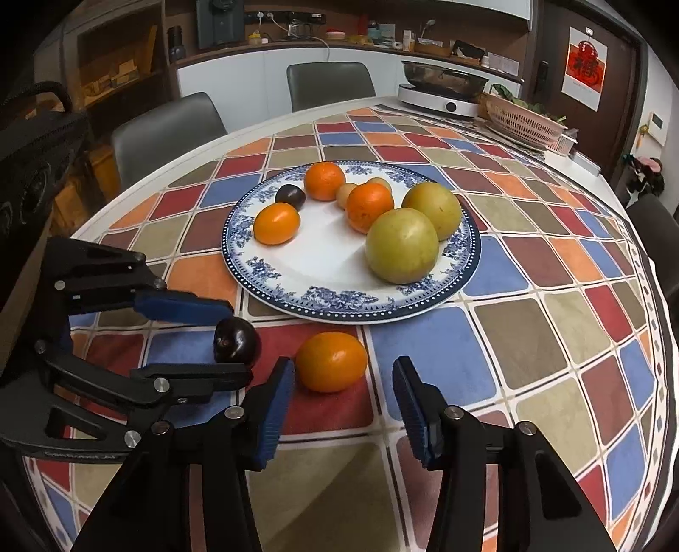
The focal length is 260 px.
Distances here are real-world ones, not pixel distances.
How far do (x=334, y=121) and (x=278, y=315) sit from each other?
1.516ft

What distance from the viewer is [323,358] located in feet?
0.391

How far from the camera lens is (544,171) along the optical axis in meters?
0.378

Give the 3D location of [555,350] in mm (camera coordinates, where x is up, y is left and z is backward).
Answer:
(-43, -157, -143)

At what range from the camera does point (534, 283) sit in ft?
0.598

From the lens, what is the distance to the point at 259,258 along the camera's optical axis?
0.182 meters

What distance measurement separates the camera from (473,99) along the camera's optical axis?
0.519 metres

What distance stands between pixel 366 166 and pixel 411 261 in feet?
0.584

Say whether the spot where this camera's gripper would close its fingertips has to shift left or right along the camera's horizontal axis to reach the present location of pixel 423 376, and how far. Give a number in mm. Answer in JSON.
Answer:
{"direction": "right", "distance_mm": 44}

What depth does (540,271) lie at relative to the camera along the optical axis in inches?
7.56

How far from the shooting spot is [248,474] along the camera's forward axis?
10.2 centimetres

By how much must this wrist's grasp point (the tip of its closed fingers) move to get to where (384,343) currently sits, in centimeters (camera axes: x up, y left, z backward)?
(0.7, -2.3, -2.2)

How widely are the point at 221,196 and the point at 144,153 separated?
0.625m

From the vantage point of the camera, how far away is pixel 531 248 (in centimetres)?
21.2

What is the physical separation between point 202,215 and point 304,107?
0.697 metres

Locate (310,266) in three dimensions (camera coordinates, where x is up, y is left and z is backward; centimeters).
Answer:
(1.9, 2.4, -18.6)

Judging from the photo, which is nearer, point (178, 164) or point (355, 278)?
point (355, 278)

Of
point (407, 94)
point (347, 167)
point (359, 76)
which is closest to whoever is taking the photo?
point (347, 167)

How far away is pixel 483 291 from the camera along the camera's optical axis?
0.177 meters

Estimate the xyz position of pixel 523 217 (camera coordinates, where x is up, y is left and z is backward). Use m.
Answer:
(0.089, -0.214, -0.248)

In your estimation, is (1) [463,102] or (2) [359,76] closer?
(1) [463,102]

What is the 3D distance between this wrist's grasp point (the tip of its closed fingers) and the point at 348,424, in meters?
0.032

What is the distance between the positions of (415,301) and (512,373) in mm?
80

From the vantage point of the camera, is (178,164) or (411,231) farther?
(178,164)

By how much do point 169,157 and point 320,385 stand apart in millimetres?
846

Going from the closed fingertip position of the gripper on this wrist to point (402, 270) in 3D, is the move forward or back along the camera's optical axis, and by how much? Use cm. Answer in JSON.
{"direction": "forward", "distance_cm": 2.4}

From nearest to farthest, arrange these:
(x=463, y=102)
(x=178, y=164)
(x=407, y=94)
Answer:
(x=178, y=164)
(x=463, y=102)
(x=407, y=94)
